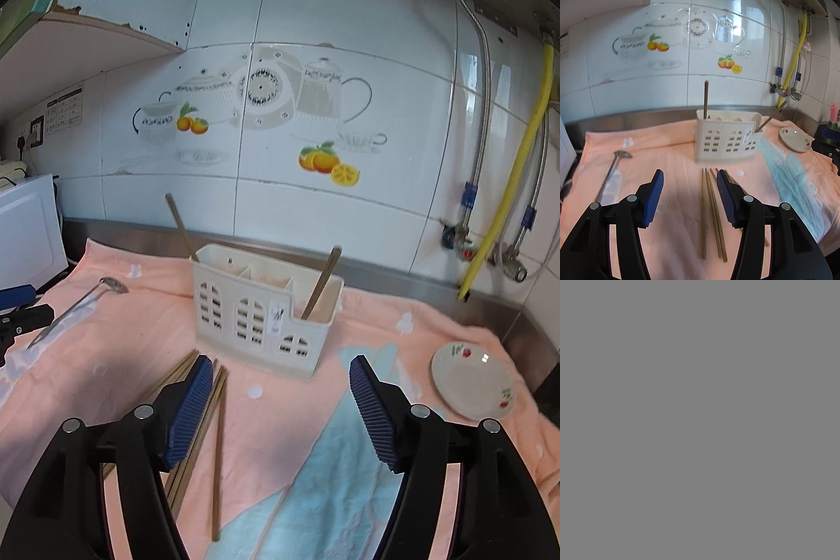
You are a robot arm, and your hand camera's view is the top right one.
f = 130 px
Q: How far do you reckon the cream utensil caddy at pixel <726, 140> is from the small flowered plate at pixel <795, 140>? A rough figure will do.
A: 43 cm
Q: Between the cream utensil caddy at pixel <726, 140> and the pink towel at pixel <671, 157>, which is at greater depth?
A: the pink towel
Q: Which sits in front relative to the camera, the small flowered plate at pixel <795, 140> or the metal ladle at pixel <609, 172>?
A: the metal ladle
Q: How far are the metal ladle at pixel <609, 172> and the spot at pixel <675, 217> from each other? A rough figure will do.
A: 20 cm
Q: distance between the pink towel at pixel <671, 157> and the spot at pixel <712, 148>? A rough figure will do.
A: 13 cm
Q: Am I right that the spot at pixel <712, 148> is closer to the camera than the spot at pixel <700, 105>, or not? True or false?
A: true
Q: Estimate the distance between the camera and the spot at pixel <668, 65>. A rough figure will do.
A: 34 cm
